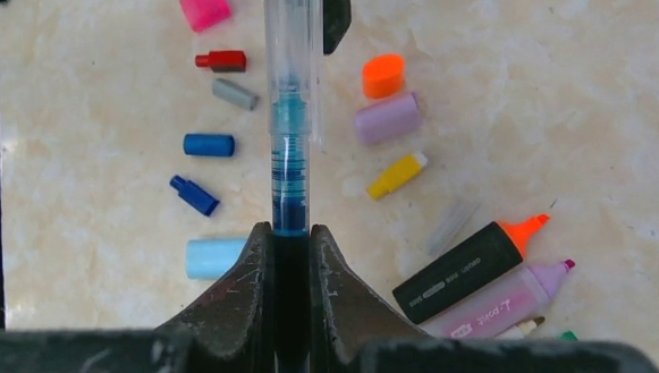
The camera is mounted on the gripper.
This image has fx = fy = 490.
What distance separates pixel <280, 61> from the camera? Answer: approx. 117 millimeters
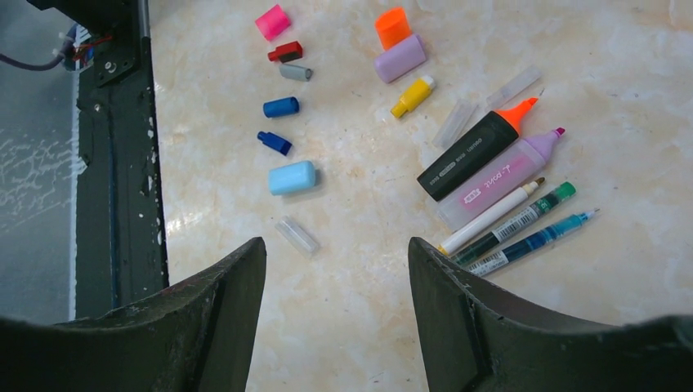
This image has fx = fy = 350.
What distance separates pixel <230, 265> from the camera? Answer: approx. 109 millimeters
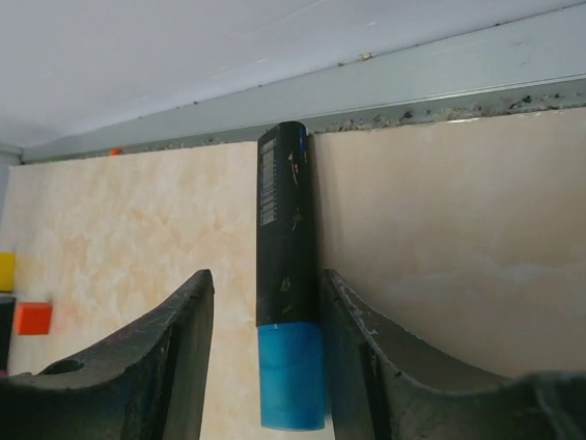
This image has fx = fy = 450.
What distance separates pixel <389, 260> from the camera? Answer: approx. 135 millimeters
